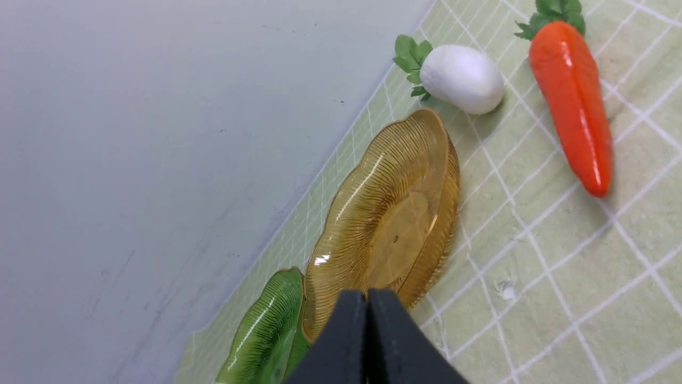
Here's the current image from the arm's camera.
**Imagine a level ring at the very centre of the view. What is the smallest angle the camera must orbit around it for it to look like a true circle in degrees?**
About 72°.

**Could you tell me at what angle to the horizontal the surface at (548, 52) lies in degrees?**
About 11°.

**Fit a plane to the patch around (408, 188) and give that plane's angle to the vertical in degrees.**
About 85°.

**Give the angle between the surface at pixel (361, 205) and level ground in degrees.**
About 56°.

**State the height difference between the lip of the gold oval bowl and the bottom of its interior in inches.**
About 1.5 in.

